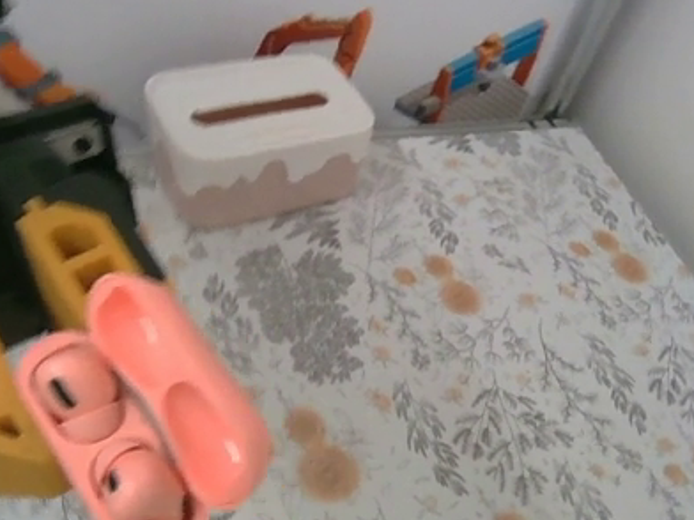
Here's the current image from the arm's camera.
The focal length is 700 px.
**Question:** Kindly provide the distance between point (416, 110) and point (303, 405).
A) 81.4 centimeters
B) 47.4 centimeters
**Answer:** B

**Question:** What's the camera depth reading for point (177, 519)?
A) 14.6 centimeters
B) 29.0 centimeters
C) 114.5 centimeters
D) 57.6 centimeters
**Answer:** A

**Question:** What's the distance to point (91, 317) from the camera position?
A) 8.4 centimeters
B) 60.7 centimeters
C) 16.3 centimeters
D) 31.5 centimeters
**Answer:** C

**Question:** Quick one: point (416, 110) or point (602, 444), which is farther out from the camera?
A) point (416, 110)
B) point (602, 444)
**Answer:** A

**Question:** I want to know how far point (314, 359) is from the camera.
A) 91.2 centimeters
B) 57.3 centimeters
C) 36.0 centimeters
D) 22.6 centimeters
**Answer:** B

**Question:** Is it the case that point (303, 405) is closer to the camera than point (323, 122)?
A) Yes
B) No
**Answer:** A

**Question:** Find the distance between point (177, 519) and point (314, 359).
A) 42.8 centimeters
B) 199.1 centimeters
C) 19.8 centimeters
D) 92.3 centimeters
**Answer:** A

